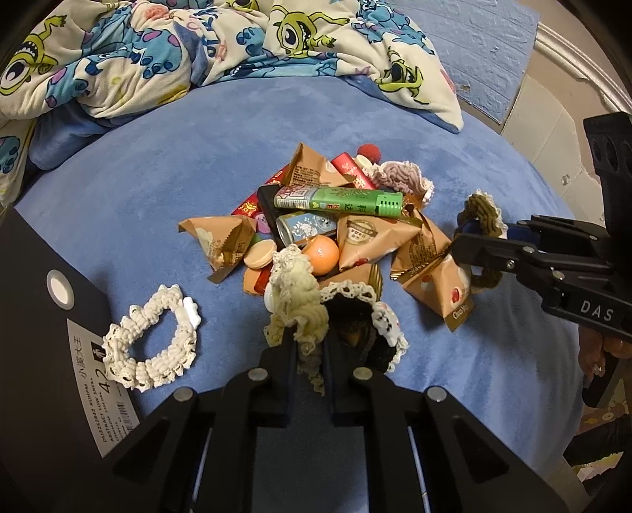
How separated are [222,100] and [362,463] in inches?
19.81

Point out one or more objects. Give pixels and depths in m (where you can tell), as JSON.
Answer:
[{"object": "black shoebox", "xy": [43, 316]}, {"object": "pale yellow scrunchie", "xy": [298, 300], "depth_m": 0.107}, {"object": "cream scrunchie", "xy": [151, 347], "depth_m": 0.135}, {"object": "blue blanket", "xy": [157, 178], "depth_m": 0.226}, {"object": "orange ball", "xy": [322, 249], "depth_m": 0.136}, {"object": "black scrunchie", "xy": [363, 324], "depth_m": 0.115}]

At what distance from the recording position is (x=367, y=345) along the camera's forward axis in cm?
11.1

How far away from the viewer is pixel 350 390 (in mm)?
74

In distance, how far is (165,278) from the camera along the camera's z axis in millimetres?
164

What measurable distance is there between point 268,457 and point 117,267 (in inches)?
7.61

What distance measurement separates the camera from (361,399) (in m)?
0.071

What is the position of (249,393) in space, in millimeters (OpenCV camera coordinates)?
(-19, 41, 68)

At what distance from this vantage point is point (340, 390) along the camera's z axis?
75 mm

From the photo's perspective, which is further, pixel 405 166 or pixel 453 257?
pixel 405 166

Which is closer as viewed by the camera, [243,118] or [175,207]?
[175,207]

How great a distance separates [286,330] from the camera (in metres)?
0.105

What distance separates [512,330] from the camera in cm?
14.7

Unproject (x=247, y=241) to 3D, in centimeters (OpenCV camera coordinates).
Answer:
(-4.1, -1.5, 15.5)

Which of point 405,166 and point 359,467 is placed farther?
point 405,166

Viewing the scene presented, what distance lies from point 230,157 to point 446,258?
232 mm

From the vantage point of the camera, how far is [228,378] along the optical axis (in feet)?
0.434

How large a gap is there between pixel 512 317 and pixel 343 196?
0.587 ft
